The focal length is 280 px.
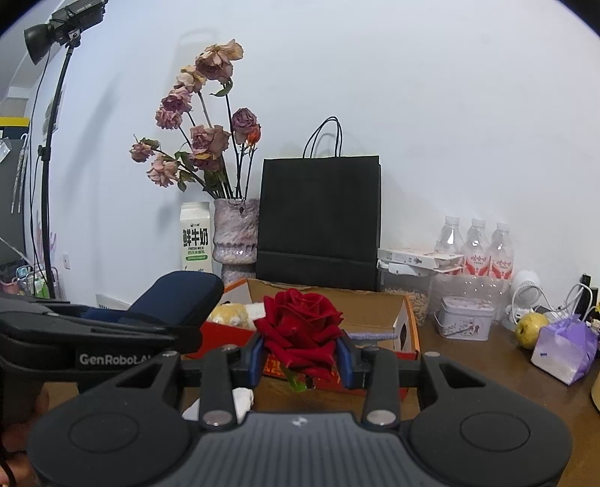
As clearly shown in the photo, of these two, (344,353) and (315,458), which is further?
(344,353)

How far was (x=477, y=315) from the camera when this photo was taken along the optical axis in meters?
0.441

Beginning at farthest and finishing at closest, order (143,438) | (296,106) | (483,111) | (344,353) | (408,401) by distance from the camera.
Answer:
(296,106) > (483,111) > (408,401) > (344,353) > (143,438)

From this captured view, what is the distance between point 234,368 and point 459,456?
76mm

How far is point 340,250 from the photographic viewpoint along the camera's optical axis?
0.536 meters

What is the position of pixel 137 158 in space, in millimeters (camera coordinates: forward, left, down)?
(591, 426, -290)

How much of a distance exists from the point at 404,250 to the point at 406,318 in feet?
0.565

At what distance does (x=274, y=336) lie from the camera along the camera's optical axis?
12.5 centimetres

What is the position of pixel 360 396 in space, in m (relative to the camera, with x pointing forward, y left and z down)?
(0.313, -0.074, 0.155)

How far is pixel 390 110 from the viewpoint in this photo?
546mm

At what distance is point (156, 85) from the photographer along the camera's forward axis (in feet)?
2.507

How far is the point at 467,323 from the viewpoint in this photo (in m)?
0.448

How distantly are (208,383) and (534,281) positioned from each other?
644 mm

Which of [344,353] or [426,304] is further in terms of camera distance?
[426,304]

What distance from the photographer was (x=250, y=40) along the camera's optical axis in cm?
61.5

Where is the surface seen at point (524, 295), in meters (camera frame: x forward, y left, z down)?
(0.452, -0.475, 0.054)

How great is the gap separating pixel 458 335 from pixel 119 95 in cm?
145.7

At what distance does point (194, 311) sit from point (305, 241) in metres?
0.393

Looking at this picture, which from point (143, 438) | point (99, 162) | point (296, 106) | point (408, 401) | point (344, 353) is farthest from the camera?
point (99, 162)

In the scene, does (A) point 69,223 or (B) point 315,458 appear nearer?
(B) point 315,458

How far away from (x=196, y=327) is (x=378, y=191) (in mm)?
414

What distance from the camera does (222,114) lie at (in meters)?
0.693

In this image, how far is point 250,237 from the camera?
0.610 metres
